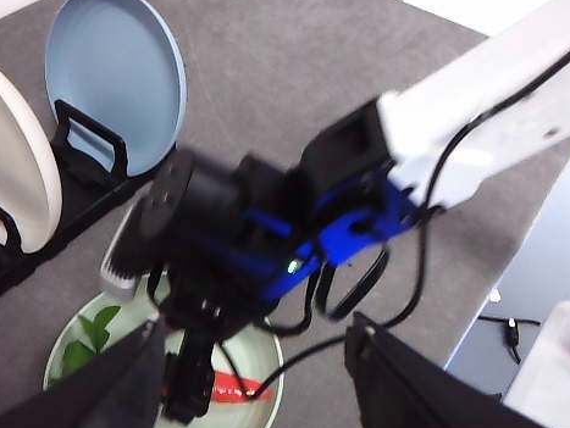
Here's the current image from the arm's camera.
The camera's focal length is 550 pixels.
what depth is the blue plate seen at (116, 62) at
Measure in millimetres. Leave out the unit. Answer: 606
Let me know the depth of the surface at (408, 189). Measure in millimetres. Leave out the unit. Answer: 315
From the camera, how far is the surface at (25, 376) in millimetres? Leave out the unit. Answer: 486
distance camera the carrot seen at (231, 390)
Measure in millimetres. Leave out the unit. Answer: 479
